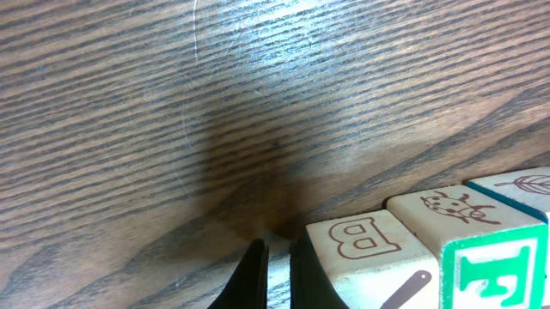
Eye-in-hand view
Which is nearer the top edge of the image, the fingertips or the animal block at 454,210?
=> The animal block at 454,210 is nearer the top of the image than the fingertips.
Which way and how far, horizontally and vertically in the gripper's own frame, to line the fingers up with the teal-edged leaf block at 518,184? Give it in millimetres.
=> It's 80 mm to the right and 24 mm up.
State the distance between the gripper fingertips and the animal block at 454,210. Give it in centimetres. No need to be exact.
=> roughly 6 cm
